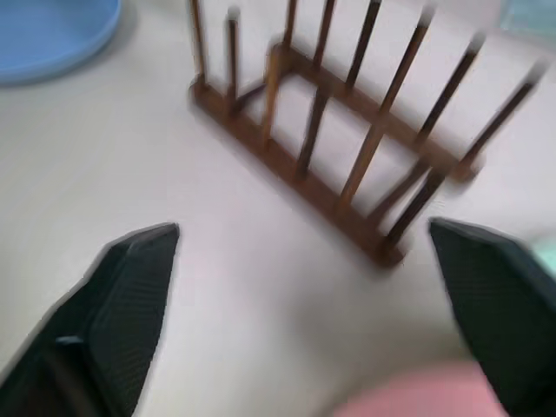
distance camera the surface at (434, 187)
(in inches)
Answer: Along the camera's viewing axis, the surface at (434, 187) is 7.8 in out.
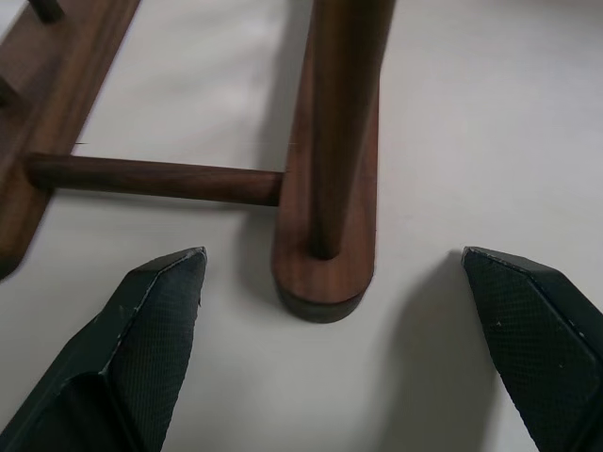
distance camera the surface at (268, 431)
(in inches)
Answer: Along the camera's viewing axis, the surface at (268, 431) is 3.5 in out.
